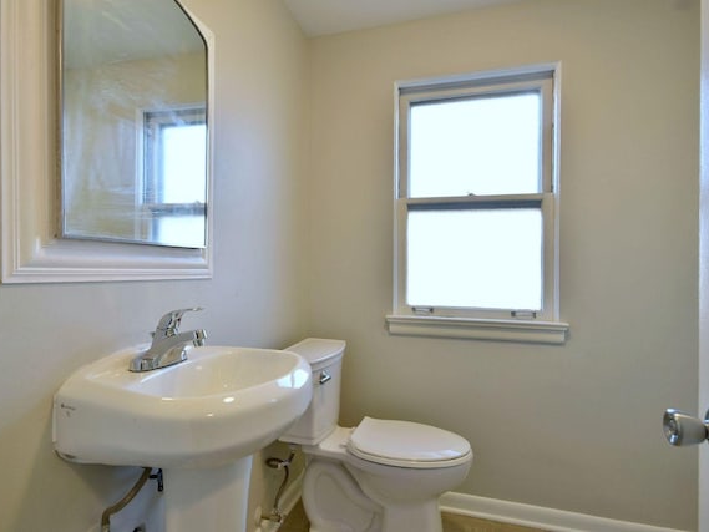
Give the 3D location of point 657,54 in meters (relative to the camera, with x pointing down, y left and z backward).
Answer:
(-0.86, -1.23, -1.53)

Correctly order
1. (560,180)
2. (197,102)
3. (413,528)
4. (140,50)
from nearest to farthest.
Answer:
(140,50), (197,102), (413,528), (560,180)

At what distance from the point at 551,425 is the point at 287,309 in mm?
1279

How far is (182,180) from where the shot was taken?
102 centimetres

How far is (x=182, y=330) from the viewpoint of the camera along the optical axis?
1013mm

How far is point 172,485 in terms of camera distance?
76cm

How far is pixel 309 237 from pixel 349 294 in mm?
370

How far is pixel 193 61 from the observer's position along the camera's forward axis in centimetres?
105

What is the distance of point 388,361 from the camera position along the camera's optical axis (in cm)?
180

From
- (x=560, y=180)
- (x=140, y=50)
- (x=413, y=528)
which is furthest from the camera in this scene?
(x=560, y=180)

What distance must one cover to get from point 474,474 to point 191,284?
1525 millimetres

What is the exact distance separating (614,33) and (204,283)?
1916 mm

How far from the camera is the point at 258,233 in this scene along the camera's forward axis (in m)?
1.44

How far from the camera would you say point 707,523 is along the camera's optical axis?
58cm

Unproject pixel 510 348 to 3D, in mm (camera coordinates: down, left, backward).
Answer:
(370, -698, -1664)

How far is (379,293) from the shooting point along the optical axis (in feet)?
5.97

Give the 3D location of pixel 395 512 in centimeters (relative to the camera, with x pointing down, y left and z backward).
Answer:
(93, -15, -137)

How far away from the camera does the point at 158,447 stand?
0.61m

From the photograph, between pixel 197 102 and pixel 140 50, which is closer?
pixel 140 50

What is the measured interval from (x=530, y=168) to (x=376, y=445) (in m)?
1.38

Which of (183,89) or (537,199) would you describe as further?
(537,199)

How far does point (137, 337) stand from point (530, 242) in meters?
1.60
